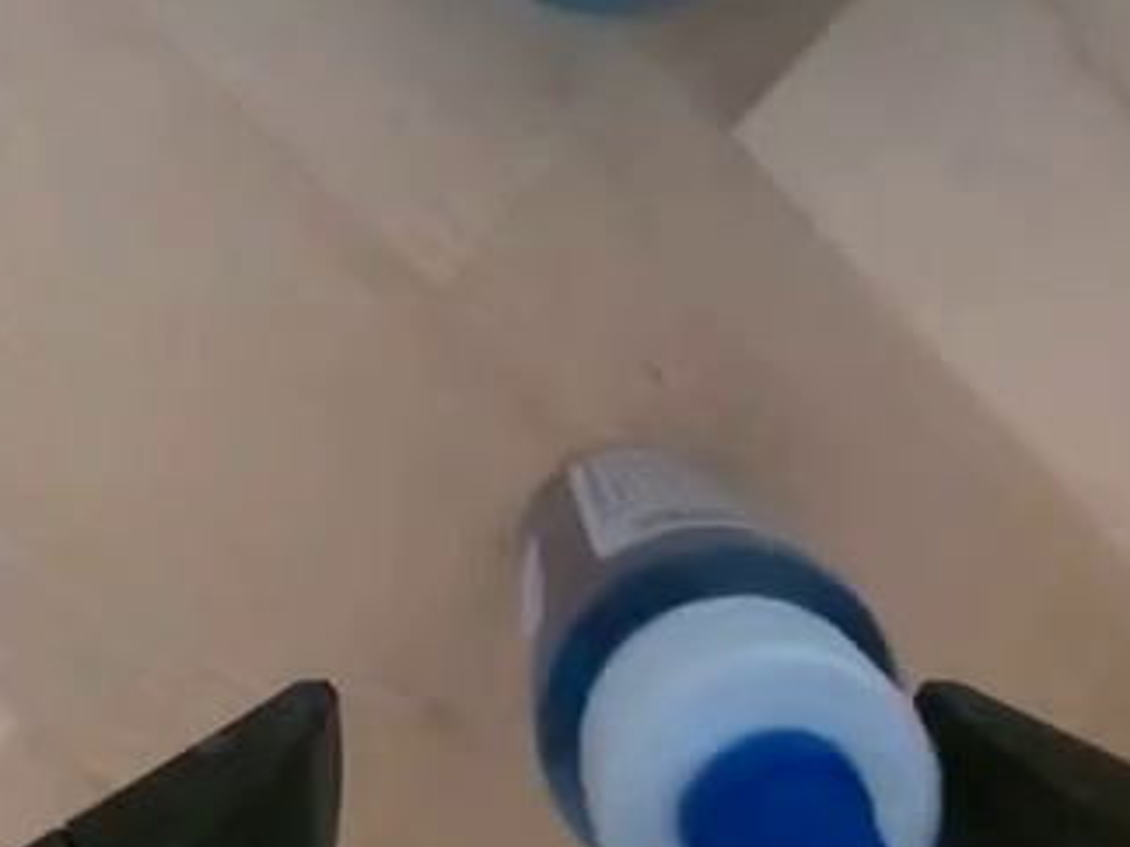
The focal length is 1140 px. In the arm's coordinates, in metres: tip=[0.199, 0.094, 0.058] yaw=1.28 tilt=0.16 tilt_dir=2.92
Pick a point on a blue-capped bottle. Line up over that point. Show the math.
Blue-capped bottle: at (715, 726)
Going straight down, the gripper lands at: (656, 736)
Gap right in the image ≈ 0.002 m
Gap up in the image ≈ 0.010 m
Image right, in the arm's axes = (cos(yaw), sin(yaw)) = (cos(1.28), sin(1.28)) = (0.287, 0.958)
Image up, in the arm's axes = (-sin(yaw), cos(yaw)) = (-0.958, 0.287)
Move = gap right × image right + gap up × image up = 0.002 × (0.287, 0.958) + 0.010 × (-0.958, 0.287) = (-0.009, 0.005) m
Goal = tip + move = (0.199, 0.094) + (-0.009, 0.005) = (0.190, 0.099) m
Length of the move = √((-0.009)² + 0.005²) = 0.010 m
Lined up before the move (within 0.02 m)? 0.010 < 0.02, so yes
